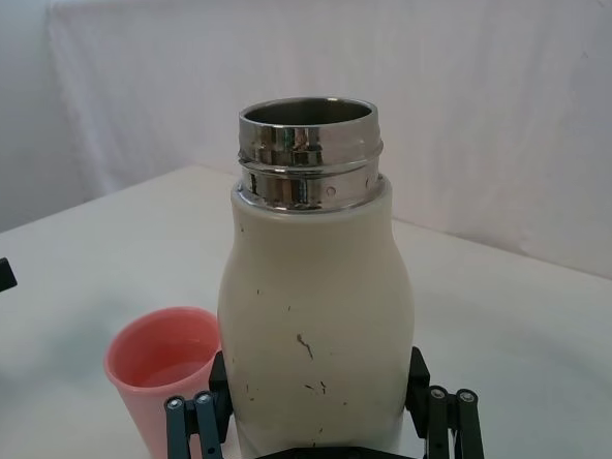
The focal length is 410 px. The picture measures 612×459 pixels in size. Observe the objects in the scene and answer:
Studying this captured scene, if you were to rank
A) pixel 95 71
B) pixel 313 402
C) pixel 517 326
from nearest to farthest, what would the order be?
pixel 313 402
pixel 517 326
pixel 95 71

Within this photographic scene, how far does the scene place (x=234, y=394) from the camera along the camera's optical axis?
0.142 meters

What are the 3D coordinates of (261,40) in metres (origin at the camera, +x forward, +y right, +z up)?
(0.540, -0.060, 0.252)

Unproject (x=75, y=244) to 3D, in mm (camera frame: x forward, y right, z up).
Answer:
(525, -300, -20)

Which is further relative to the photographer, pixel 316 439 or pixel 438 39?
pixel 438 39

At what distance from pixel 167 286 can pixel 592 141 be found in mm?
433

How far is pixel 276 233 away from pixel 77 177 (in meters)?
1.035

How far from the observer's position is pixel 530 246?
0.443 m

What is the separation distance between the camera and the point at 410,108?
0.458 meters

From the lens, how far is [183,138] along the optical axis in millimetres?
736

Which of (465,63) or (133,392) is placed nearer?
(133,392)

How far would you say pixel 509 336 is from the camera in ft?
1.129

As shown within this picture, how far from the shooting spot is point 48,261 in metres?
0.490

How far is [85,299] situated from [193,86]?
0.392 m

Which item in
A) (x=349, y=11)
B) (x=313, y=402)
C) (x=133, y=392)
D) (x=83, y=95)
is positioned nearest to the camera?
(x=313, y=402)

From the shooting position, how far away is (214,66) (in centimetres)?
61.1

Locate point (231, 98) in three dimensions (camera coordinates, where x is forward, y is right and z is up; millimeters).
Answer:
(619, -114, 200)

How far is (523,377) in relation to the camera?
0.304m

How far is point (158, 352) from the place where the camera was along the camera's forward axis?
0.870 ft

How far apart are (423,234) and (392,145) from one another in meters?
0.116

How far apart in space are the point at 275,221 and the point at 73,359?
1.057 feet

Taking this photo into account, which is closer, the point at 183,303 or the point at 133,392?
the point at 133,392

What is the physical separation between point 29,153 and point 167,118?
1.262ft
